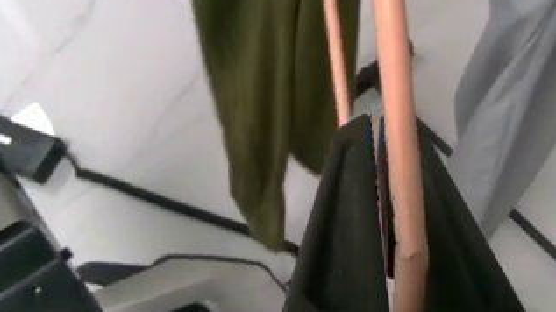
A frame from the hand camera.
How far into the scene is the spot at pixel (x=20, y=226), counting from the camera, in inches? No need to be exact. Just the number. 17
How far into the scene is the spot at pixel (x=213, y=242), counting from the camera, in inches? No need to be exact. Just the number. 45
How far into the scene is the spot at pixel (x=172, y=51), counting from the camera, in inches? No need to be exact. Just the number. 53
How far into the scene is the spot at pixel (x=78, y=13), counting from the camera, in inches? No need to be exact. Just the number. 55
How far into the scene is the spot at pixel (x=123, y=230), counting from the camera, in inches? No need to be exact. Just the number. 45
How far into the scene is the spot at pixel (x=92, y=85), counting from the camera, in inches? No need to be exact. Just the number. 52
